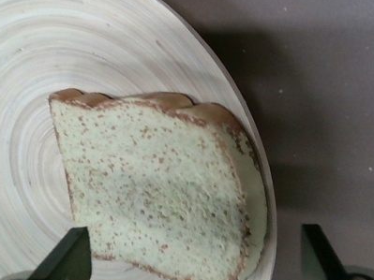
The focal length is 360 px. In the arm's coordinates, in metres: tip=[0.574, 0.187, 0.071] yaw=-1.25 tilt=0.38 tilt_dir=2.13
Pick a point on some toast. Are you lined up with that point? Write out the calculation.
Toast: at (157, 189)
Where the gripper would land: (217, 205)
Error right in the image ≈ -0.039 m
Error up in the image ≈ 0.000 m
Image right, in the arm's axes = (cos(yaw), sin(yaw)) = (cos(-1.25), sin(-1.25)) = (0.315, -0.949)
Image up, in the arm's axes = (-sin(yaw), cos(yaw)) = (0.949, 0.315)
Move = error right · image right + error up · image up = -0.039 · (0.315, -0.949) + 0.000 · (0.949, 0.315) = (-0.012, 0.037) m
Target = tip + move = (0.574, 0.187) + (-0.012, 0.037) = (0.562, 0.224) m
Length of the move = √((-0.012)² + 0.037²) = 0.039 m
Lined up (within 0.02 m)? 0.039 ≥ 0.02, so no
